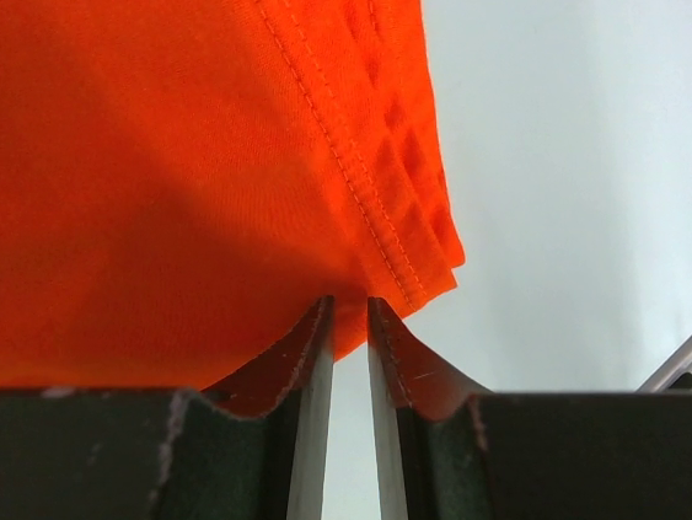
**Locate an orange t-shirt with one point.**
x=139, y=140

